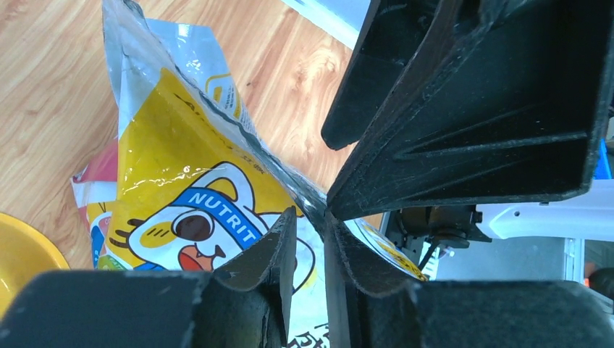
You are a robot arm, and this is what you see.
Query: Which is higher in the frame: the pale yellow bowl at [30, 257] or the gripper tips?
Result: The gripper tips.
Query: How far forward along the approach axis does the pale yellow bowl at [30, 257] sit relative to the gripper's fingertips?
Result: About 4.0 centimeters.
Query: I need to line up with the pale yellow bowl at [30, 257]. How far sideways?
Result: 25.7 centimeters to the left.
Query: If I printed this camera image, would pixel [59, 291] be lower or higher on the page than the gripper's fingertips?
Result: Lower.
